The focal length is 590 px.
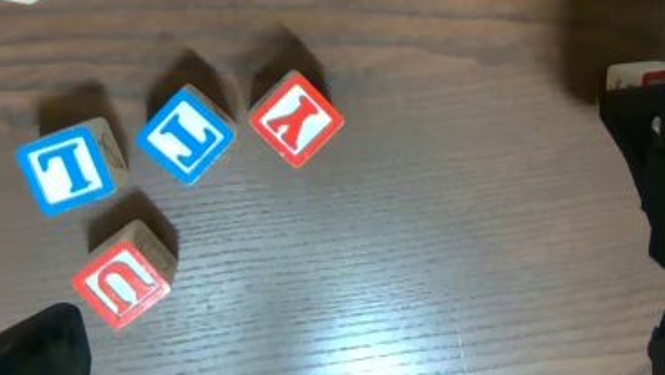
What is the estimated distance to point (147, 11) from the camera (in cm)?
26.1

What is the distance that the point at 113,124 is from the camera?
27.1cm

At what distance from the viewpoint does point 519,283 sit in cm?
32.0

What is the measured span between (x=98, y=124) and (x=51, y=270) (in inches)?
3.06

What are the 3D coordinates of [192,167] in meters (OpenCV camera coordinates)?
(-0.058, -0.009, 0.250)

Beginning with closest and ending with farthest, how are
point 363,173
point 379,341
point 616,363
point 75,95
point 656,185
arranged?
point 656,185
point 75,95
point 363,173
point 379,341
point 616,363

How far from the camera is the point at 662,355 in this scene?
0.300 feet

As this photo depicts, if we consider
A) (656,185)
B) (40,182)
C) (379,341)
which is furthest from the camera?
(379,341)

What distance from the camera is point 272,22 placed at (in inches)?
10.60

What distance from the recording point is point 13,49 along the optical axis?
0.846 ft

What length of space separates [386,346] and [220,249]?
4.04 inches

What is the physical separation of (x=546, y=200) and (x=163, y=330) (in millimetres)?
206

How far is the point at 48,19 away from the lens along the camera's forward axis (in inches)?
10.10

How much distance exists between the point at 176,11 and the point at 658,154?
0.21m

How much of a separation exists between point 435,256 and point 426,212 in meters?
0.02

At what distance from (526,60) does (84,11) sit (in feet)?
0.69

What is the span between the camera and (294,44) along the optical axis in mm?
273

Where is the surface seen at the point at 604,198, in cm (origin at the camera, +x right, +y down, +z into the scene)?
(14.9, 0.6, 31.5)

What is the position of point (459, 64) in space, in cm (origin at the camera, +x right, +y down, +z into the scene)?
(6.3, -6.1, 28.6)

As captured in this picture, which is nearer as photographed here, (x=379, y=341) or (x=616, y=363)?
(x=379, y=341)

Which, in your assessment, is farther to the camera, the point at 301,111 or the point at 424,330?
the point at 424,330

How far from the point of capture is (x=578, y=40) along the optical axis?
11.47 inches

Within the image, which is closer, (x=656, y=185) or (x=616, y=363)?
(x=656, y=185)
